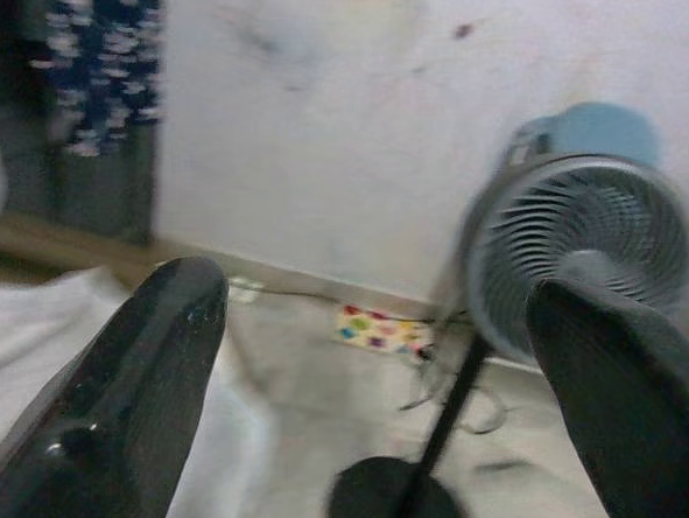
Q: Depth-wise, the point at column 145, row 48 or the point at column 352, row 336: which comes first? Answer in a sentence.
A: The point at column 145, row 48 and the point at column 352, row 336 differ in depth, and the closer of them is the point at column 145, row 48.
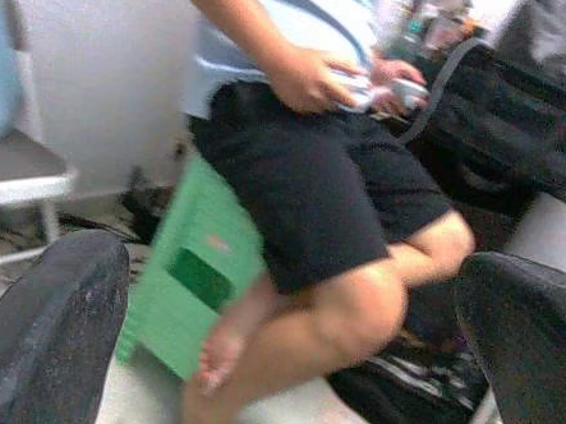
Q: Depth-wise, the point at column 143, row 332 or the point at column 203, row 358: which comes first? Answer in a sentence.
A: The point at column 143, row 332 and the point at column 203, row 358 differ in depth, and the closer of them is the point at column 203, row 358.
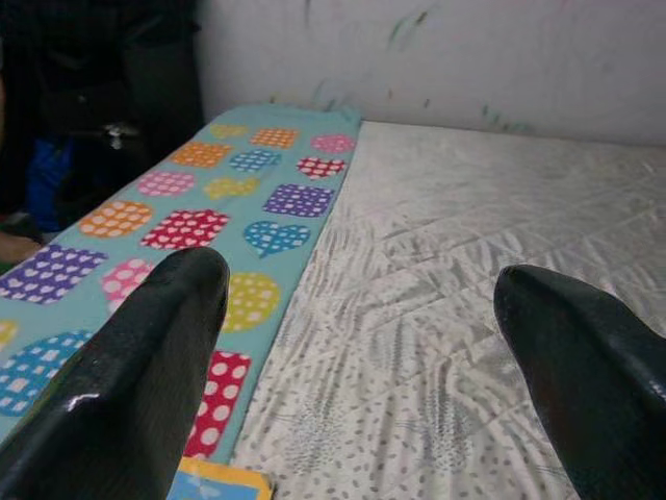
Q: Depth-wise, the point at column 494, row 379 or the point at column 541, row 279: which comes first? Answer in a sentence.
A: The point at column 494, row 379 and the point at column 541, row 279 differ in depth, and the closer of them is the point at column 541, row 279.
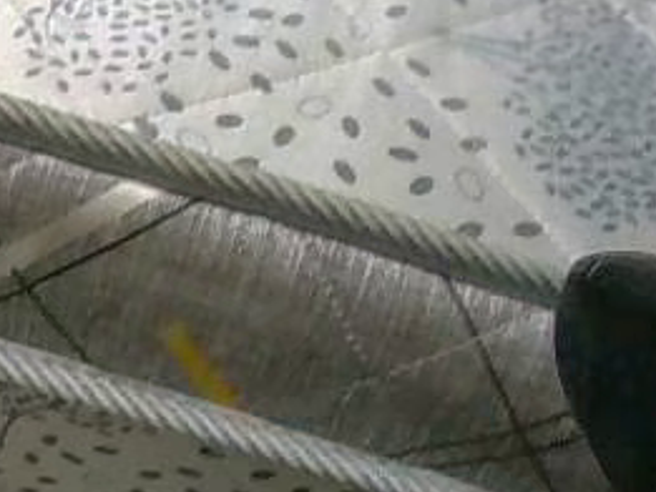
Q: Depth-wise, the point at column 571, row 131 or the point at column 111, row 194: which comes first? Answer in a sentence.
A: The point at column 571, row 131 and the point at column 111, row 194 differ in depth, and the closer of them is the point at column 111, row 194.
